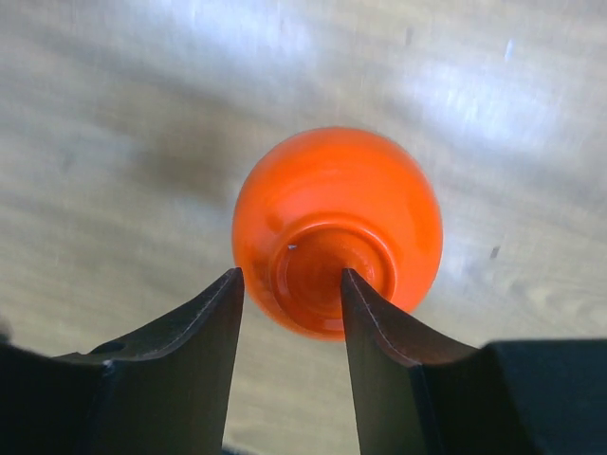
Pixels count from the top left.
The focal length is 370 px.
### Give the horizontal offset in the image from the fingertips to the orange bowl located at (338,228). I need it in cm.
Right 1.9 cm

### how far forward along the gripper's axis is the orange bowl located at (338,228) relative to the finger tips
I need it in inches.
Approximately 0.5 in

